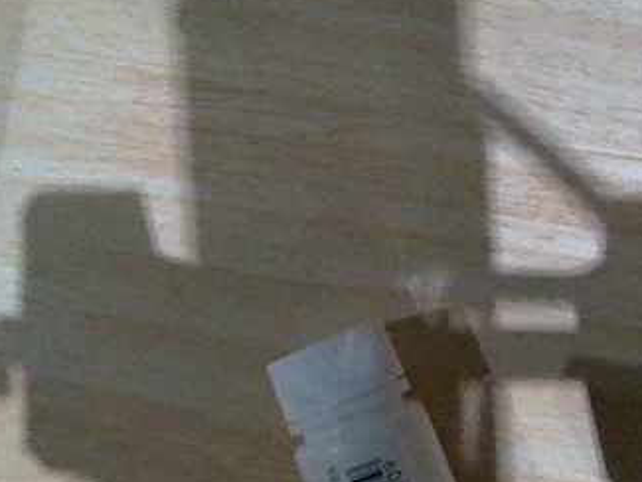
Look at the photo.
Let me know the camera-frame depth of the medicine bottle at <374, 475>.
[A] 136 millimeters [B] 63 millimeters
A
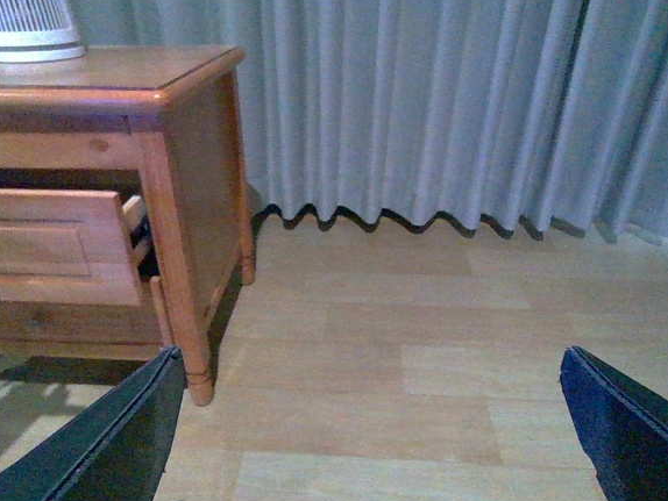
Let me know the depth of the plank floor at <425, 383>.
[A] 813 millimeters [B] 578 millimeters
A
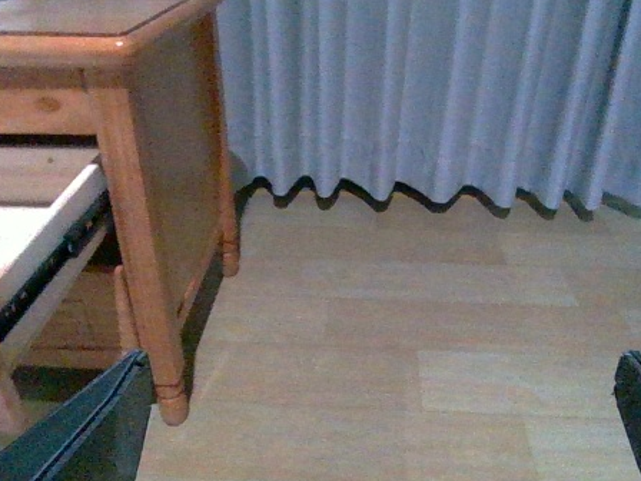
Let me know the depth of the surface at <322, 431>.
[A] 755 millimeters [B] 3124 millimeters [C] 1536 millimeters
A
